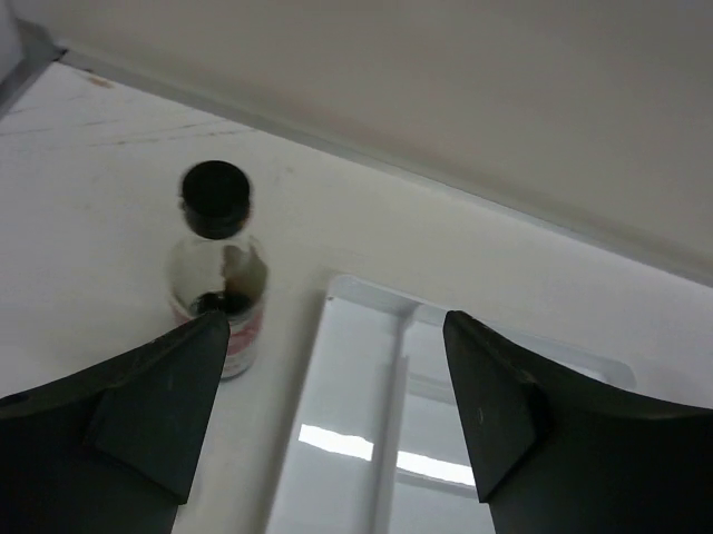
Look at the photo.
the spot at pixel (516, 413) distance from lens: 0.086 m
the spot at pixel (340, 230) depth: 0.500 m
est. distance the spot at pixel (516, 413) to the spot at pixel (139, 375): 0.078 m
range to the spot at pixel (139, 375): 0.090 m
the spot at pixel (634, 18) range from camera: 0.373 m
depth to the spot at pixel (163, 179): 0.471 m
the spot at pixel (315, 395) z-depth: 0.406 m
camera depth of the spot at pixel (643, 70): 0.410 m
